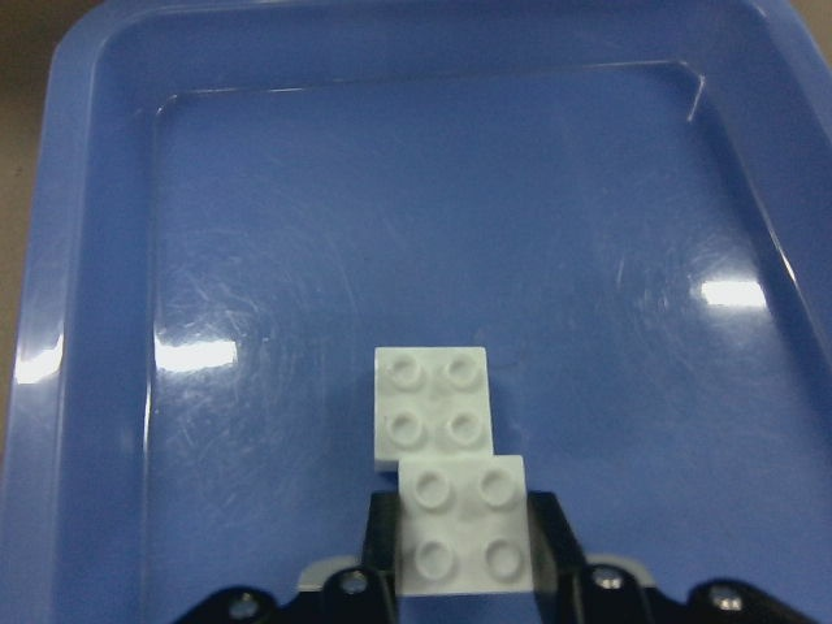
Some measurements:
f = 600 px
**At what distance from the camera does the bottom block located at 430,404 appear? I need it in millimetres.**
165 millimetres.

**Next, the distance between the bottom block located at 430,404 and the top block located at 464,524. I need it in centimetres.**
3.3 centimetres.

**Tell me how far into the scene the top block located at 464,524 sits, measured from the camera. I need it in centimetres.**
14.7 centimetres.

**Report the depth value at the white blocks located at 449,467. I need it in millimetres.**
152 millimetres.

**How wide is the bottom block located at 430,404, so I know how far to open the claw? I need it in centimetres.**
3.1 centimetres.

